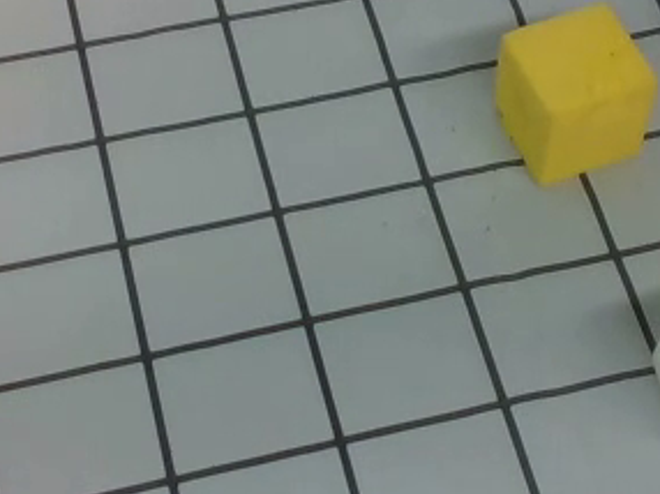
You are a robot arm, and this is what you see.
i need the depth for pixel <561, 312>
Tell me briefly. Pixel <561, 312> is at a depth of 0.448 m.
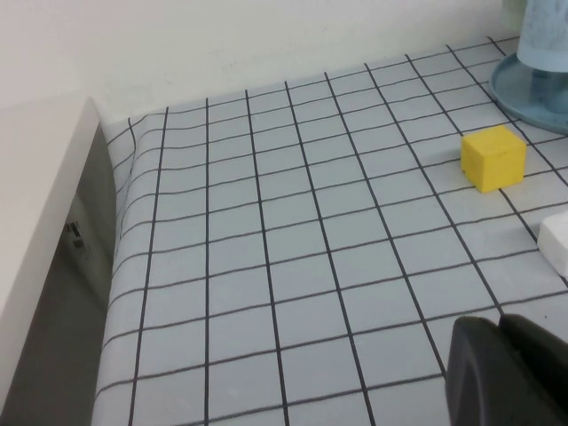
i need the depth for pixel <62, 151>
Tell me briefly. Pixel <62, 151> is at a depth of 0.600 m.
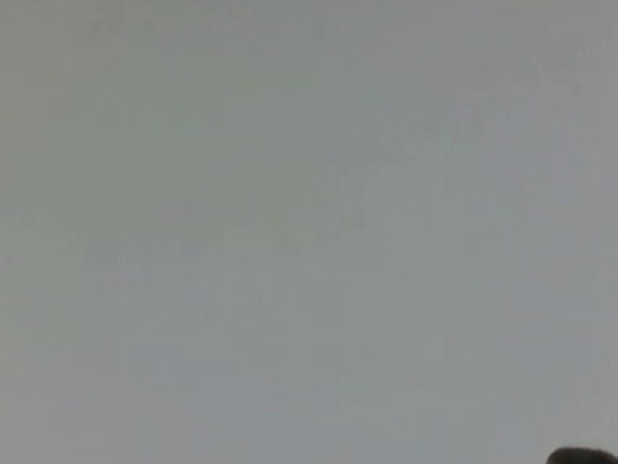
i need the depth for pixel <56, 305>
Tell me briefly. Pixel <56, 305> is at a depth of 0.395 m.
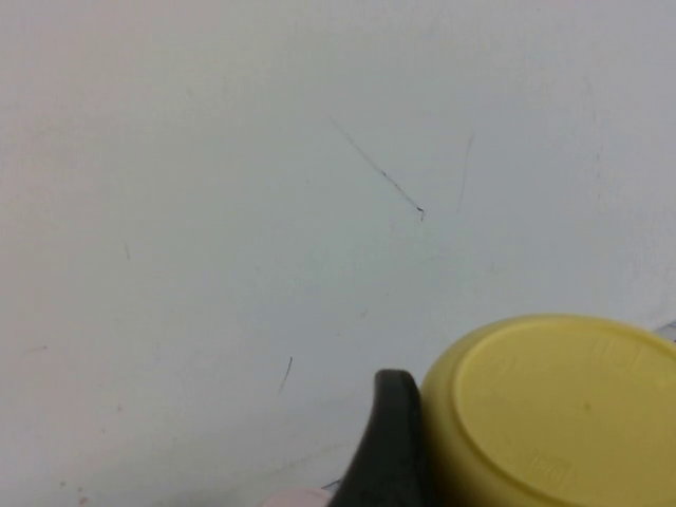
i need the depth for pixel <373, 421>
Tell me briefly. Pixel <373, 421> is at a depth of 0.100 m.
